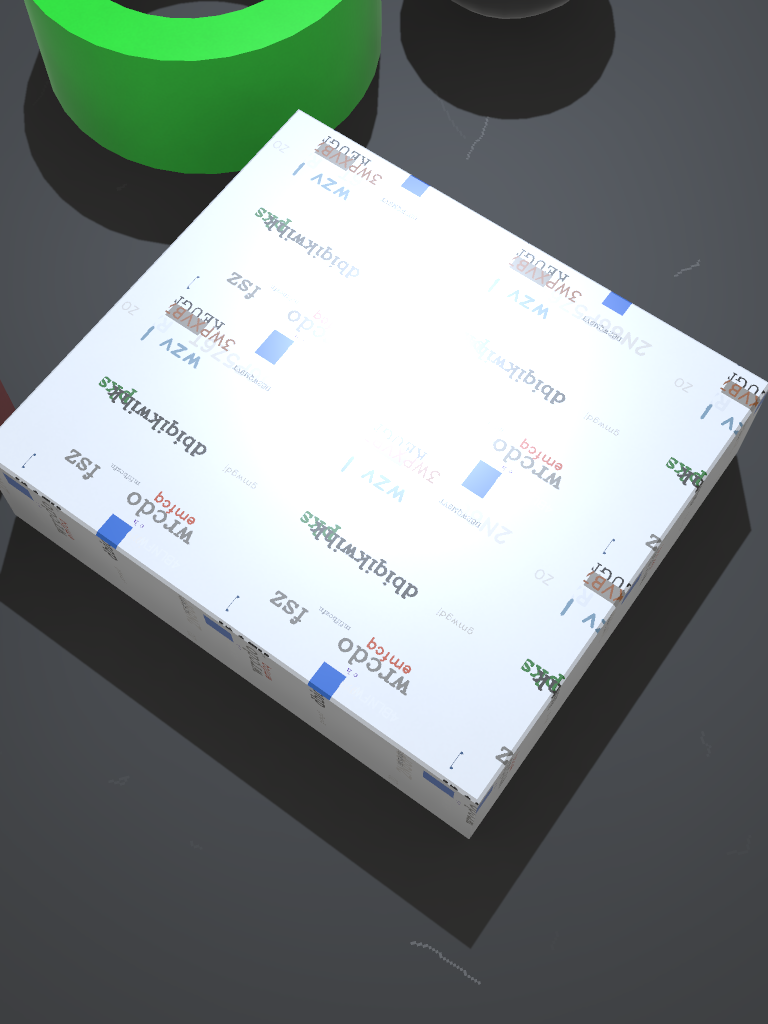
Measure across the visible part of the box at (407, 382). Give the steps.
True size: about 13.2 cm
Endpoints: (217, 658), (511, 233)
Size in pixels = sqrt((511 - 217)^2 + (658 - 233)^2) = 517 px
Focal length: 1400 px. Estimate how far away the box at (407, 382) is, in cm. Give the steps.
Depth = focal length * true size / size in pixels = 1400 * 13.2 / 517 = 35.7 cm
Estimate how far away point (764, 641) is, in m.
0.36
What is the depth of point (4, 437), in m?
0.34
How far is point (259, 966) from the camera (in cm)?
32.5
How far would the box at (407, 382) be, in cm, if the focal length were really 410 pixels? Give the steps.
Depth = focal length * true size / size in pixels = 410 * 13.2 / 517 = 10.5 cm
